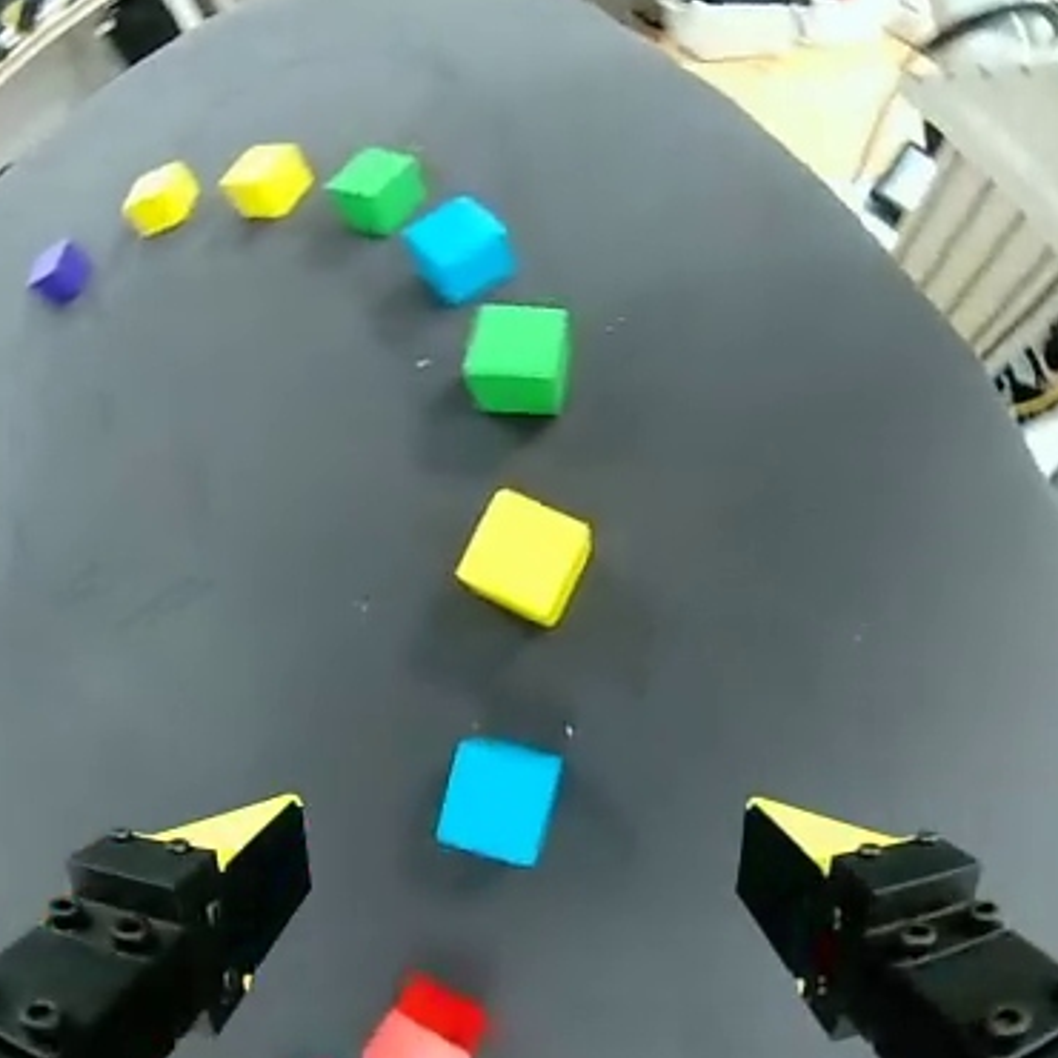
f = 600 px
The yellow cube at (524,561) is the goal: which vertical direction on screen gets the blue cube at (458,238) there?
down
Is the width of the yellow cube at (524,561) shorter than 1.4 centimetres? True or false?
False.
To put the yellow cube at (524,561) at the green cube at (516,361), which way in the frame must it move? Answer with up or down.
up
